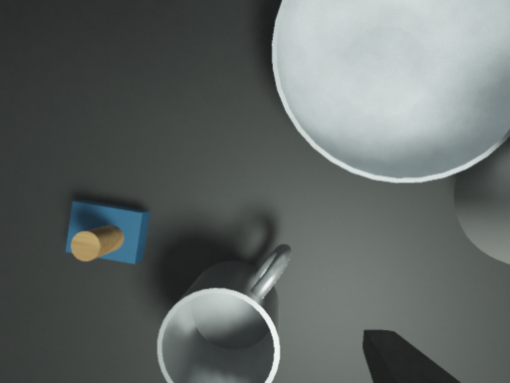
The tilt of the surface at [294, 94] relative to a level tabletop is 56°.
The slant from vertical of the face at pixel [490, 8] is 37°.
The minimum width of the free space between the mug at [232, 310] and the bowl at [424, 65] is 0.068 metres.
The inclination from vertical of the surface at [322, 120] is 50°.
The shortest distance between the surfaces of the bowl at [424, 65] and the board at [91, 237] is 0.143 metres.
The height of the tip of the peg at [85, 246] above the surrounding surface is 0.041 metres.
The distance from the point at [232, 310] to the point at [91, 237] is 0.130 metres.
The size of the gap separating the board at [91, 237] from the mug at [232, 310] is 0.050 metres.
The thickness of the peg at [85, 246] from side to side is 0.022 metres.
